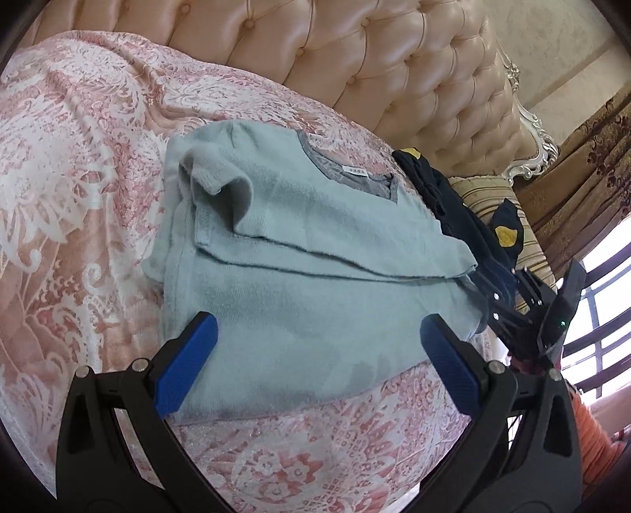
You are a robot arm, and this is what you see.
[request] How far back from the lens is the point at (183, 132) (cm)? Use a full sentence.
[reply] The point at (183, 132) sits 19.8 centimeters from the camera.
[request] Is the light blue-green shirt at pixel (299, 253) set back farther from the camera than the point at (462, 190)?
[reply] No
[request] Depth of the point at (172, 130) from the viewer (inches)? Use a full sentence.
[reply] Relative to the camera, the point at (172, 130) sits at a depth of 7.6 inches.
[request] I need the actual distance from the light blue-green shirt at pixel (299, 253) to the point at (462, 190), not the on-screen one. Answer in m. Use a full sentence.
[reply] From the light blue-green shirt at pixel (299, 253) to the point at (462, 190) it is 0.814 meters.
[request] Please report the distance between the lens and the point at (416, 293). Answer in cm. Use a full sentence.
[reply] Relative to the camera, the point at (416, 293) sits at a depth of 22.7 centimeters.
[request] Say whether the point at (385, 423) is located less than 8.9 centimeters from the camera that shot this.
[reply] No
